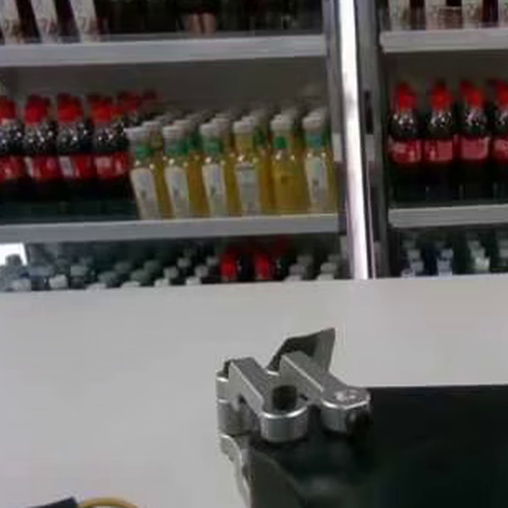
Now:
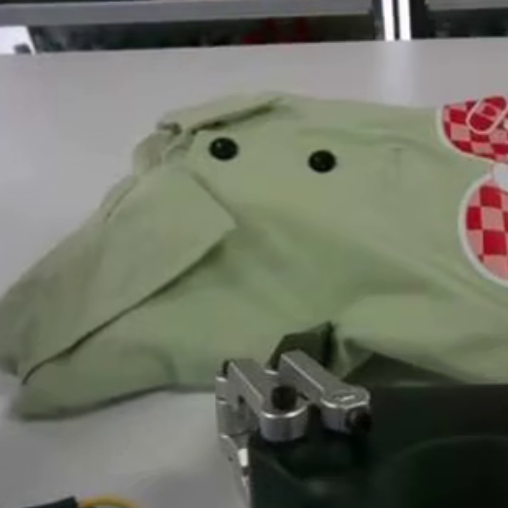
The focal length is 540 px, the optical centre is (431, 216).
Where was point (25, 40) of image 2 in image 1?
[20, 255]
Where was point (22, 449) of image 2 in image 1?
out of view
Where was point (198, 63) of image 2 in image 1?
[162, 304]
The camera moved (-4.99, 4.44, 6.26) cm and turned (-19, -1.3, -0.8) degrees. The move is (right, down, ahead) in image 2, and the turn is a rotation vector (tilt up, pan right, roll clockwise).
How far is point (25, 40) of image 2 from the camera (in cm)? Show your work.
Match in image 1: (20, 255)
Lens distortion: too large to triangulate
Estimated depth: about 140.6 cm
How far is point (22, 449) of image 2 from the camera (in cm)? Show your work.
Match in image 1: out of view, so can't triangulate
Estimated depth: about 19.3 cm
